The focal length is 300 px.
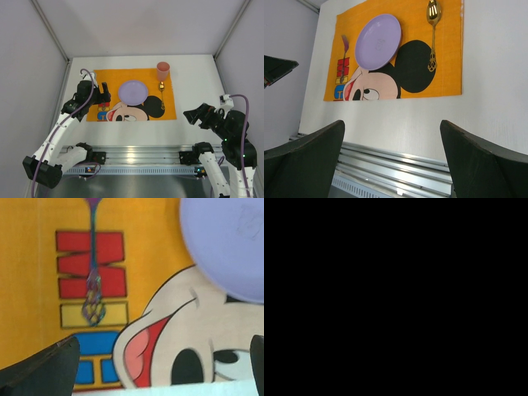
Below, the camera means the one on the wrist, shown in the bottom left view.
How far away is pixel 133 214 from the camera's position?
34.7 centimetres

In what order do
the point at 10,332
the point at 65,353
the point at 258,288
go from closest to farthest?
1. the point at 65,353
2. the point at 10,332
3. the point at 258,288

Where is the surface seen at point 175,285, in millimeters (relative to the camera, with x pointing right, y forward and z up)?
(52, 347, 13)

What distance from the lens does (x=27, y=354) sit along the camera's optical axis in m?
0.326

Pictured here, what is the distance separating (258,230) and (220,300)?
0.333 ft

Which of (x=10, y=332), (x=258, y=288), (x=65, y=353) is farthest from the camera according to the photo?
(x=258, y=288)

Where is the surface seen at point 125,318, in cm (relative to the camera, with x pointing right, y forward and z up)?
(-0.7, 33.9, -2.5)

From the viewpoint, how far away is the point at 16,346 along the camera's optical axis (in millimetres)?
325

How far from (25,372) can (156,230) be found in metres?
0.276

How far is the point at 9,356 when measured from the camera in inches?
12.73

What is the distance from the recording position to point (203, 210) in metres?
0.351

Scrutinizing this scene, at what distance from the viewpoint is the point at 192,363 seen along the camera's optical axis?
344 mm

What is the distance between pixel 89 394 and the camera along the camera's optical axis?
0.330 m

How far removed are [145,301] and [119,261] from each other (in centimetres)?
5.4

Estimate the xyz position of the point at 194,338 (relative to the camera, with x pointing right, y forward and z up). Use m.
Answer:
(0.073, 0.346, -0.049)

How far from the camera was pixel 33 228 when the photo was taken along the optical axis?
1.097ft

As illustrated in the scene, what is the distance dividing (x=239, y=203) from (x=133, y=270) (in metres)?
0.157

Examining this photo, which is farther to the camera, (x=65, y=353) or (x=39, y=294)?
(x=39, y=294)

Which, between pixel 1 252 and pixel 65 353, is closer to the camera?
pixel 65 353

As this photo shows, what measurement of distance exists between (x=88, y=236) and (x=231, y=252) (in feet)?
0.556

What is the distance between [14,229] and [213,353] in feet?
0.859

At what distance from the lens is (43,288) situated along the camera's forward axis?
33.2 centimetres

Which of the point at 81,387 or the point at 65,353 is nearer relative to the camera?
the point at 65,353
